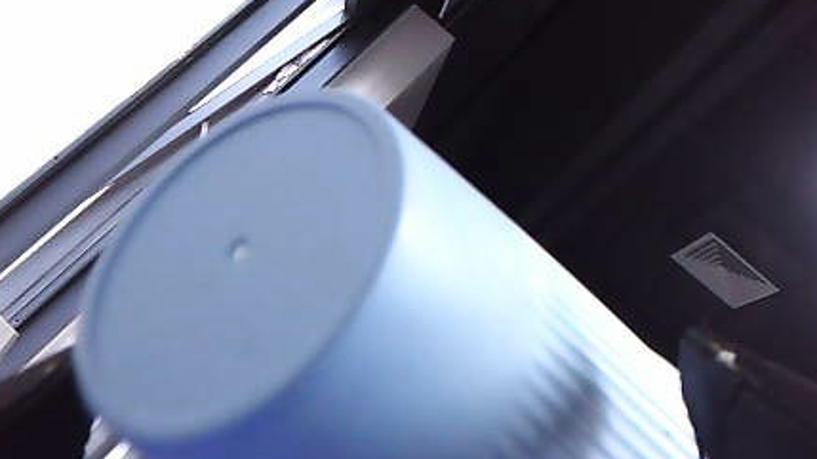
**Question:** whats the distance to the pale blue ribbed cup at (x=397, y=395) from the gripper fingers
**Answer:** roughly 36 mm

